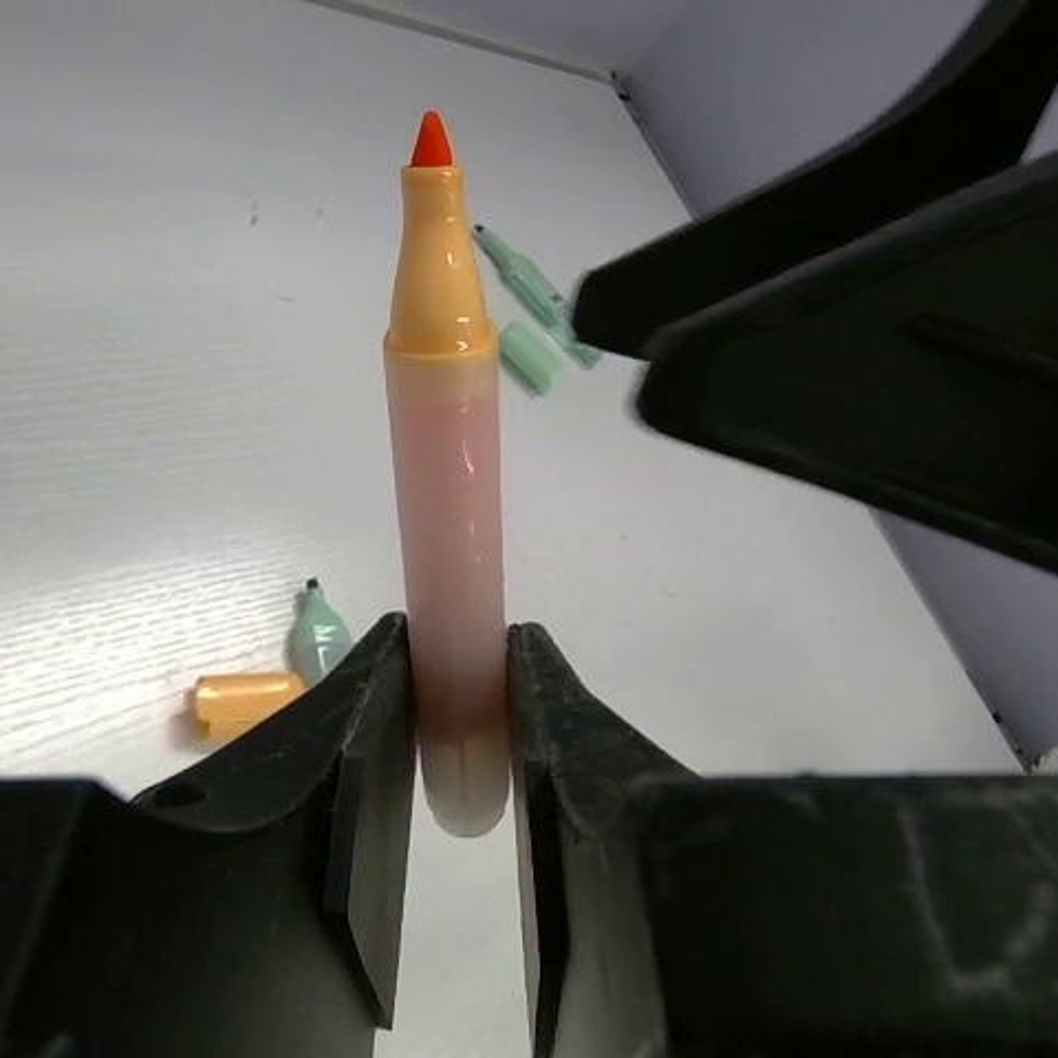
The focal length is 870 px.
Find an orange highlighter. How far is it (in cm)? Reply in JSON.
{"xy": [439, 342], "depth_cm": 10.1}
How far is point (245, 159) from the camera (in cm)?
46.2
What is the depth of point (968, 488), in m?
0.108
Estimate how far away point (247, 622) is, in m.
0.343
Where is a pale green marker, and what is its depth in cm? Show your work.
Pixel: (318, 640)
Edge pixels: (290, 646), (338, 615)
Size in the image = sqrt((338 - 290)^2 + (646 - 615)^2) = 57 px
Physical size ≈ 2.3 cm
Distance from the camera = focal length * physical size / size in the image = 870 * 2.3 / 57 = 35.1 cm
